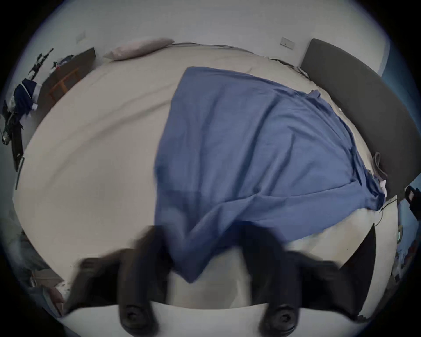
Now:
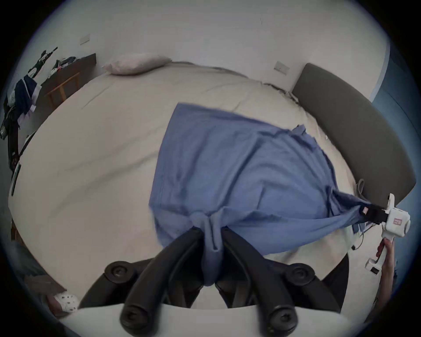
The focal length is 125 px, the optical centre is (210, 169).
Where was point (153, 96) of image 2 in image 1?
[160, 66]
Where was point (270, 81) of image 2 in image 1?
[277, 57]
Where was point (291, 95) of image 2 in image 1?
[300, 70]
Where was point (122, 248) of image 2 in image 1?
[121, 211]
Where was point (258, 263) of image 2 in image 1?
on the gripper
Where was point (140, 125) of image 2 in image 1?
[149, 85]
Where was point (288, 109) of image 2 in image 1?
[299, 79]
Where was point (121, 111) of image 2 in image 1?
[127, 80]
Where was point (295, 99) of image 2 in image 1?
[304, 73]
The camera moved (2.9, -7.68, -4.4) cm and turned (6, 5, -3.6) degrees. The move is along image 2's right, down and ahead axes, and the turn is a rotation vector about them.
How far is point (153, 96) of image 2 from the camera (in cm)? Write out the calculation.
Same point in image 1: (160, 66)
Lens distortion: too large to triangulate
Estimated depth: about 40.7 cm
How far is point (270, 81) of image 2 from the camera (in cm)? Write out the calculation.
Same point in image 1: (277, 57)
Lens distortion: too large to triangulate
Estimated depth: about 103.4 cm
